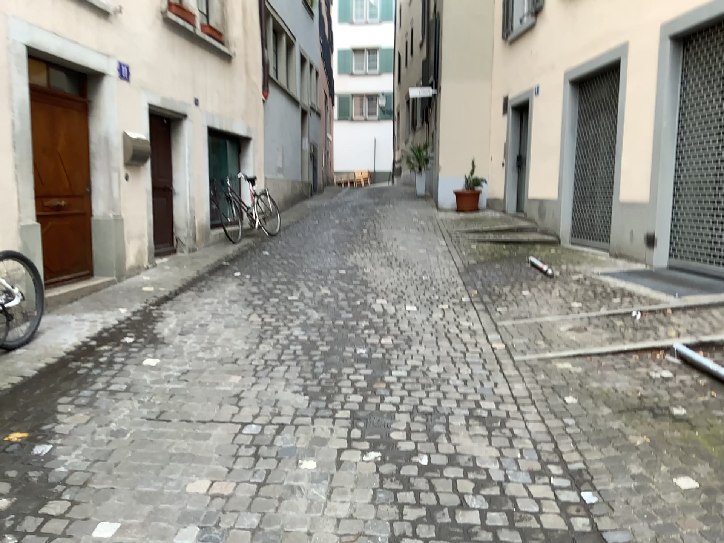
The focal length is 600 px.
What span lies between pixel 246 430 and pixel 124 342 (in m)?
1.68

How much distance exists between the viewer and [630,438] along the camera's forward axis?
2.90 meters

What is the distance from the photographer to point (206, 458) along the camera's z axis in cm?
274

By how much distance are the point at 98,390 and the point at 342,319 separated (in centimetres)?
200

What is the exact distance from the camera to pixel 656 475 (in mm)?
2580

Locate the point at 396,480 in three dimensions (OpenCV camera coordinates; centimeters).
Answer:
(17, 90, 258)

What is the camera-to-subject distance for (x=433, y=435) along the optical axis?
2973mm

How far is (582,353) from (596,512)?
1.83 metres

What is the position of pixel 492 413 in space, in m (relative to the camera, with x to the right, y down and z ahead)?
(0.73, 0.76, 3.23)

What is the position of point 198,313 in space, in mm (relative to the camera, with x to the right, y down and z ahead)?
(-1316, 351, 4992)

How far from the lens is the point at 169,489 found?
8.17ft

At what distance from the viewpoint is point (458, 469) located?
267 centimetres

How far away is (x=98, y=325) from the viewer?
462cm

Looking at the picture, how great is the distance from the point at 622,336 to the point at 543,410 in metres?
1.41

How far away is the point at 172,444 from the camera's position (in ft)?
9.36

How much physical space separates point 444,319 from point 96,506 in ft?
10.3

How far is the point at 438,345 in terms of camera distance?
14.1 ft

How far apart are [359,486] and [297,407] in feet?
2.71
